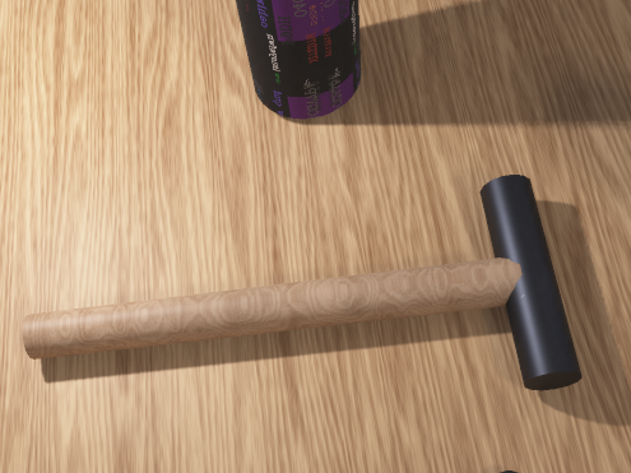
| d(the point at (102, 346), the hammer at (356, 301)) | 14 centimeters |
| sensor-to-point at (412, 300) distance | 42 centimeters |
| the hammer at (356, 301) distance from viewpoint | 42 centimeters |
| the point at (5, 38) minus the point at (374, 267) depth | 11 centimeters |
| the point at (102, 346) camera distance | 42 centimeters |
| distance camera to the point at (518, 251) | 42 centimeters |
| depth to the point at (301, 319) | 42 centimeters |
| spatial distance the point at (412, 300) to the point at (542, 256) | 7 centimeters |
